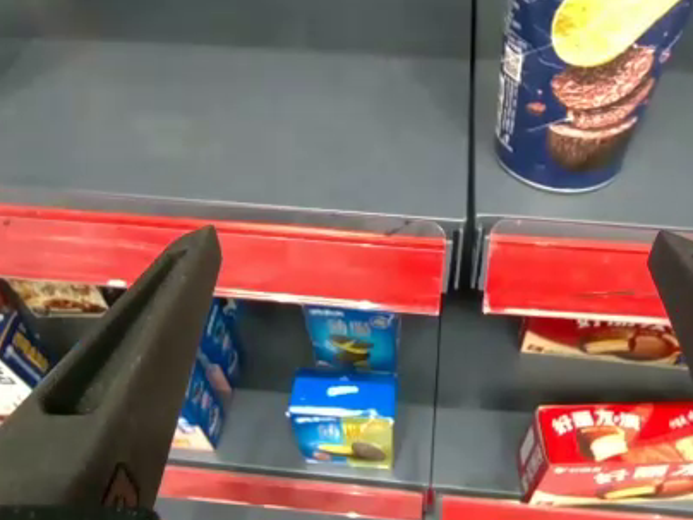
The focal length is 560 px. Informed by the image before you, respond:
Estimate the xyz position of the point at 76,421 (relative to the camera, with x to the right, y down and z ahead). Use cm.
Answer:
(-3.6, 2.2, 7.9)

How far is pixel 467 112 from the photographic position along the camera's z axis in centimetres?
31.7

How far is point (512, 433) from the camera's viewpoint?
606 mm

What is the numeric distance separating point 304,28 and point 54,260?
0.213 meters

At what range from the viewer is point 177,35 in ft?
1.269

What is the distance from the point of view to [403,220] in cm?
27.0

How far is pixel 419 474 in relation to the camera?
589mm

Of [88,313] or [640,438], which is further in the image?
[88,313]

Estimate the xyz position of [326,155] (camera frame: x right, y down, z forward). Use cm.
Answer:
(-0.9, -5.5, 30.2)

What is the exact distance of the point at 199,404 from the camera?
580 millimetres

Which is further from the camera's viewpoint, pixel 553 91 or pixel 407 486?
pixel 407 486

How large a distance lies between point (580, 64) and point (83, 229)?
242 mm

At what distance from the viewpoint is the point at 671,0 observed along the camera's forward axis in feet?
0.653

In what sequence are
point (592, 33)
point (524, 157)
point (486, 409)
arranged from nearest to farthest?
1. point (592, 33)
2. point (524, 157)
3. point (486, 409)

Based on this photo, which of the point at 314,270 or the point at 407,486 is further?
the point at 407,486

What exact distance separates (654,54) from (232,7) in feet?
0.957

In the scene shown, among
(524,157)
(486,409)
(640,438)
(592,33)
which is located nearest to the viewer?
(592,33)

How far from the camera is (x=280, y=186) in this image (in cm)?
29.0

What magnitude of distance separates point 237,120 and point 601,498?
48.5cm

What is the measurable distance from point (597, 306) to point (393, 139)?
0.136 meters

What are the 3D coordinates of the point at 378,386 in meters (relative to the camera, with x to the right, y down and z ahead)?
(0.030, 0.116, 0.515)

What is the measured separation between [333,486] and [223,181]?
0.410 metres

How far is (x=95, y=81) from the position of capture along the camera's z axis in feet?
1.176
